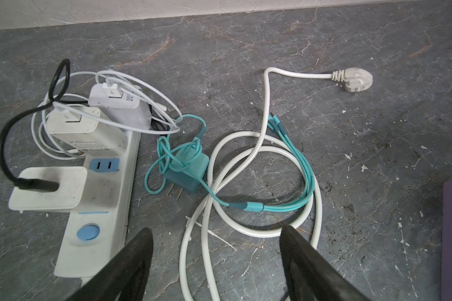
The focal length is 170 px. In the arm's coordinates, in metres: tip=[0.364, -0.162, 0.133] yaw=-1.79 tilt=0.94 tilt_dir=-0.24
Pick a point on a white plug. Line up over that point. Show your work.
White plug: pixel (357, 77)
Where the gripper would land: (213, 237)
Offset right in the image ~ 0.224 m
Offset up in the image ~ 0.205 m
Image right, in the arm's axes = (cos(yaw), sin(yaw)) = (cos(-1.79), sin(-1.79)) = (-0.217, -0.976)
Image up, in the arm's axes = (-sin(yaw), cos(yaw)) = (0.976, -0.217)
Move = offset right * image right + offset up * image up = 0.224 * (-0.217, -0.976) + 0.205 * (0.976, -0.217) = (0.151, -0.263) m
New position = tip + move = (0.364, -0.162) + (0.151, -0.263) = (0.515, -0.425) m
Length of the move = sqrt(0.151**2 + (-0.263)**2) = 0.303 m
Lined up to begin with (within 0.02 m)? 0.303 >= 0.02, so no
